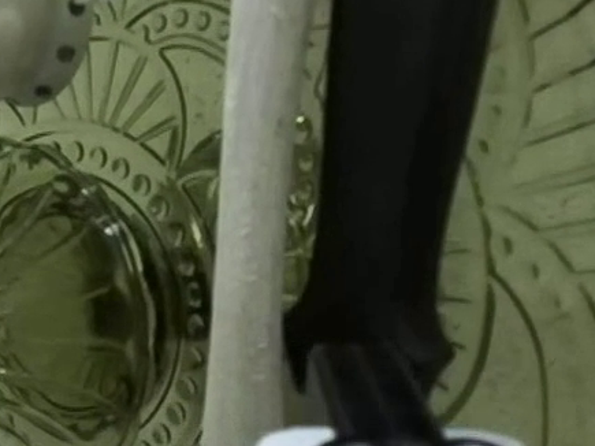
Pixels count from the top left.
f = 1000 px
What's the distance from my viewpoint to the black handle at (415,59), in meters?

0.182m

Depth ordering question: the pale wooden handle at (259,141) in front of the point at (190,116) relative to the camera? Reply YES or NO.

YES

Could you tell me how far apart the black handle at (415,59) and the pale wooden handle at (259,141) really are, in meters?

0.031m

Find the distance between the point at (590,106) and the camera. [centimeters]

19.0cm

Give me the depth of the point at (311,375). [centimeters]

16.0cm

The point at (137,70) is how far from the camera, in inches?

9.5in

